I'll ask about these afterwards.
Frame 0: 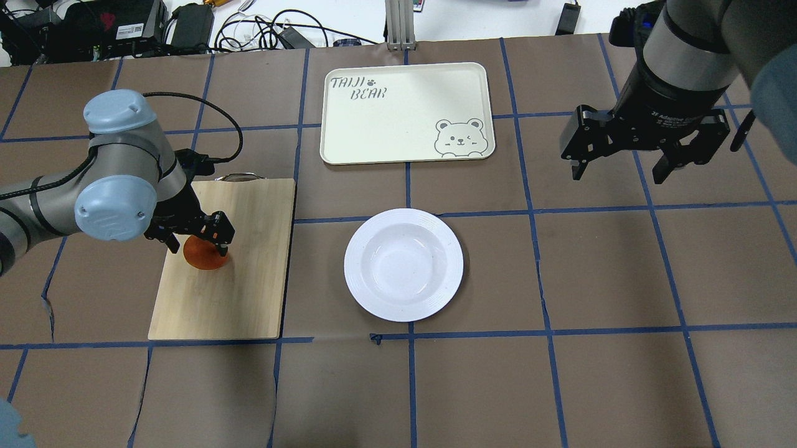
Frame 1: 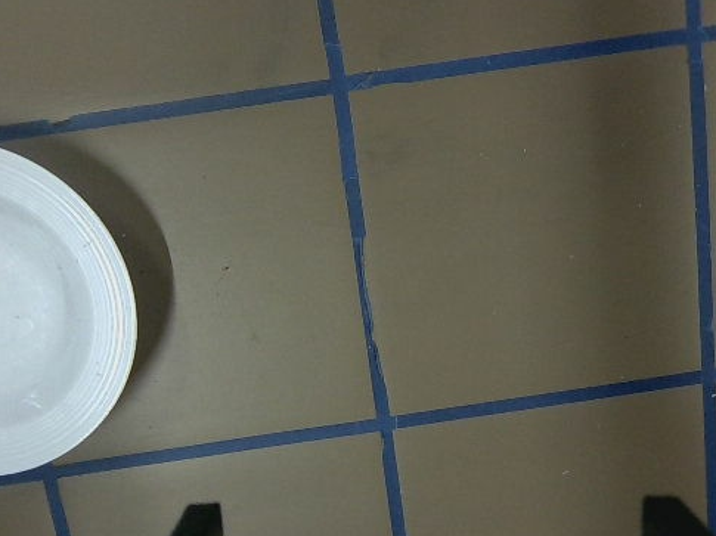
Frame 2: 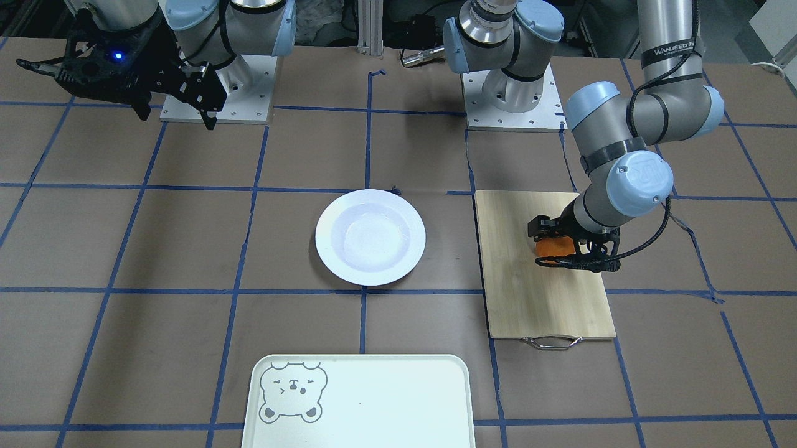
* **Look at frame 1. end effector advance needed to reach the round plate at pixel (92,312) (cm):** 28.8
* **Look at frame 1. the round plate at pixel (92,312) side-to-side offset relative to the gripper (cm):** left by 19.9
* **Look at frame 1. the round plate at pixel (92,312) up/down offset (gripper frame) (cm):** up by 0.2
